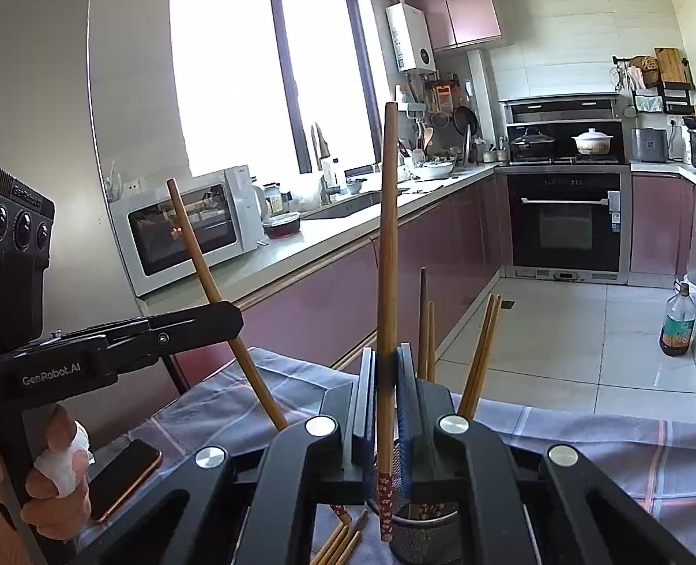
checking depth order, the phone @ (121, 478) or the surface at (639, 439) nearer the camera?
The surface at (639, 439).
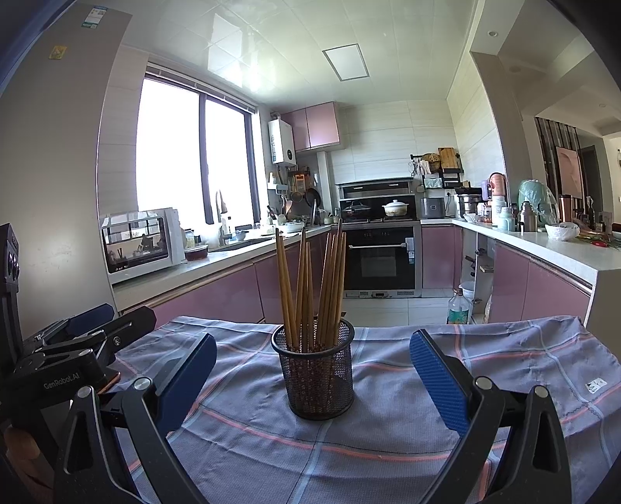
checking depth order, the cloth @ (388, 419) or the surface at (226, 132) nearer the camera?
The cloth @ (388, 419).
